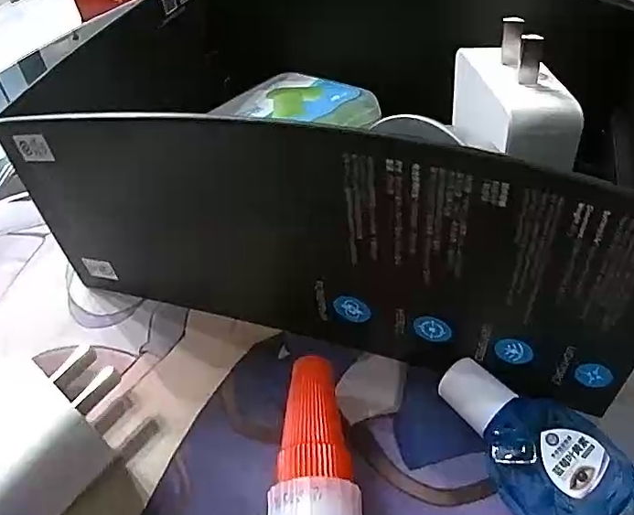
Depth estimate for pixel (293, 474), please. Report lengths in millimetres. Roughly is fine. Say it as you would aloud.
one hundred fifteen millimetres
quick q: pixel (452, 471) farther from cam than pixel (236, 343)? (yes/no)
no
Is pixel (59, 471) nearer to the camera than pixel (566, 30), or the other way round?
pixel (59, 471)
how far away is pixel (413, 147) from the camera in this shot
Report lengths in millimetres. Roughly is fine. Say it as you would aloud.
one hundred three millimetres
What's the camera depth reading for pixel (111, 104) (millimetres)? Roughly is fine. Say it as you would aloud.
one hundred eighty-one millimetres
